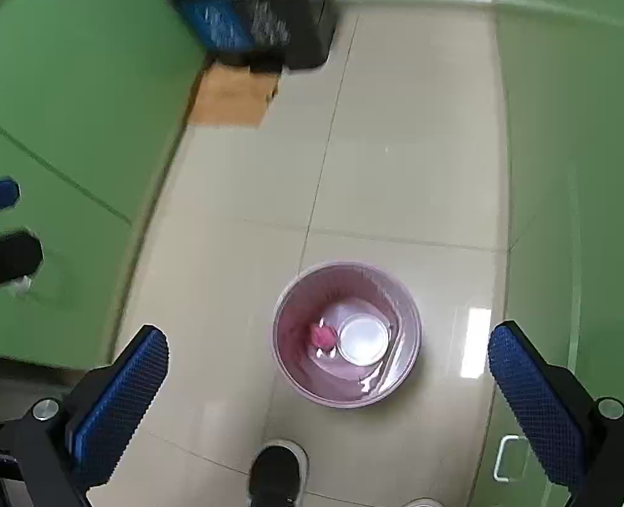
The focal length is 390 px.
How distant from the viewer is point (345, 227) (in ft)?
2.923

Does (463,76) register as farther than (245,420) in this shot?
Yes

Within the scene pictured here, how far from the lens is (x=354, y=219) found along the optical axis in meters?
0.891

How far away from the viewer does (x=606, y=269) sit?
276 millimetres

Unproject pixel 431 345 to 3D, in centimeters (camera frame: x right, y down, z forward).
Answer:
(24.6, 19.5, 76.4)

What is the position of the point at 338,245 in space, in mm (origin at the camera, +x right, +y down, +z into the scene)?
(60, -19, 884)

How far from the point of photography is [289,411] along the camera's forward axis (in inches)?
31.30

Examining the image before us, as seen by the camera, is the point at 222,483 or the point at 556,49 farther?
the point at 222,483

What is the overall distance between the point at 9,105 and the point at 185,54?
0.627 m

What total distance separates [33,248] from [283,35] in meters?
1.018

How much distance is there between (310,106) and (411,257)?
1.688 ft

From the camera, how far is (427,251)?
82.5 cm

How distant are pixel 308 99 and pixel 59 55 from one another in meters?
0.681

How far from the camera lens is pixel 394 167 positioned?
904 mm

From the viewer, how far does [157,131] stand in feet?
3.269

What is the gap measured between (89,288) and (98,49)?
1.896 ft

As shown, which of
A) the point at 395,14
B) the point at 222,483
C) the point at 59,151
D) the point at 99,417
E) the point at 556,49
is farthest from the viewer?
the point at 395,14

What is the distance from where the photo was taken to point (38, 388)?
0.785 metres

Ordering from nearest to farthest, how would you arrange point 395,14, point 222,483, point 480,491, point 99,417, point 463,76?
1. point 99,417
2. point 480,491
3. point 222,483
4. point 463,76
5. point 395,14

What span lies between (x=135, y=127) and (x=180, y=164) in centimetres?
20.2

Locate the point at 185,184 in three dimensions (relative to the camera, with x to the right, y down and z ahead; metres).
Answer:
(-0.364, -0.194, 1.052)

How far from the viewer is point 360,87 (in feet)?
3.287
